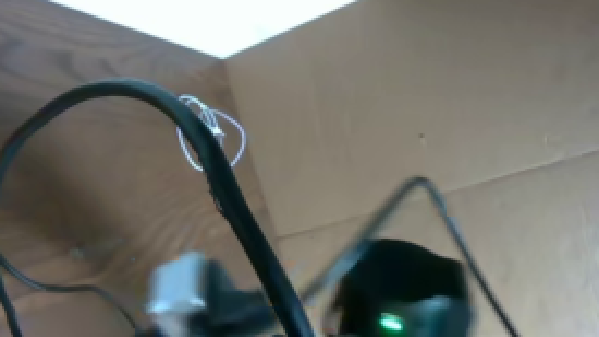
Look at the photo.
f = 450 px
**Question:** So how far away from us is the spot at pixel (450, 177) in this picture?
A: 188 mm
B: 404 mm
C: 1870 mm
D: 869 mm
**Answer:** D

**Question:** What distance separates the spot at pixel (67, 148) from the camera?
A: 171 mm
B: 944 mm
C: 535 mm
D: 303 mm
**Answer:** C

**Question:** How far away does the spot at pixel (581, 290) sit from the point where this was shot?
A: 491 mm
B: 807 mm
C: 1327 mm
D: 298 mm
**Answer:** B

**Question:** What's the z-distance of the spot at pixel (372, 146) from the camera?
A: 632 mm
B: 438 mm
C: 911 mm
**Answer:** C

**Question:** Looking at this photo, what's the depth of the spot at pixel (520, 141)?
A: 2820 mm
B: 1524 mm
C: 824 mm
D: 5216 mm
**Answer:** C

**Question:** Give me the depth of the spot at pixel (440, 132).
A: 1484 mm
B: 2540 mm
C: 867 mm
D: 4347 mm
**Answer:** C

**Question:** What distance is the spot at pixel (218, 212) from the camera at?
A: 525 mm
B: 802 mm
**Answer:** B

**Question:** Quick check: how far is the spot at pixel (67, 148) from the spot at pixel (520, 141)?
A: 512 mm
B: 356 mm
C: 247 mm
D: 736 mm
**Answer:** D

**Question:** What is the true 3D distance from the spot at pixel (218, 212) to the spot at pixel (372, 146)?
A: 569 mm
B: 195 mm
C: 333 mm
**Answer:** C

